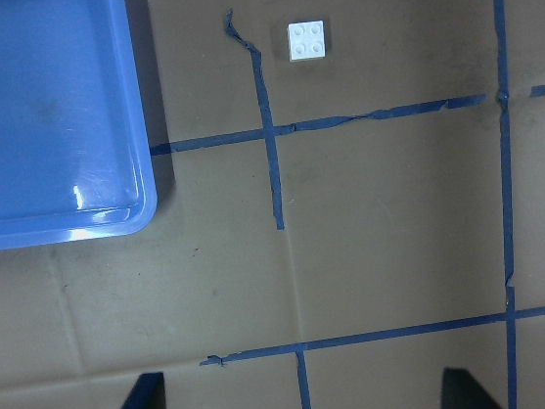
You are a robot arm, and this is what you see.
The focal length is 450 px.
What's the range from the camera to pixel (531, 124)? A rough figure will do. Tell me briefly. It's roughly 46 cm from the lens.
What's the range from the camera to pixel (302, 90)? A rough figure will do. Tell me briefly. It's roughly 45 cm from the lens.
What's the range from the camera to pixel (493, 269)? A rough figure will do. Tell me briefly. It's roughly 49 cm from the lens.
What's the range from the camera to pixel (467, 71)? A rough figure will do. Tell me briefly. It's roughly 45 cm from the lens.
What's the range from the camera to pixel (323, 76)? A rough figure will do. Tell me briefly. It's roughly 45 cm from the lens.
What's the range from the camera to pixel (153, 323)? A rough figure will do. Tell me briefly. It's roughly 50 cm from the lens.
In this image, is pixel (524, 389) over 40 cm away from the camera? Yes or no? Yes
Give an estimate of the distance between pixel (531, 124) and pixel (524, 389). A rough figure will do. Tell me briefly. About 31 cm, straight-line.
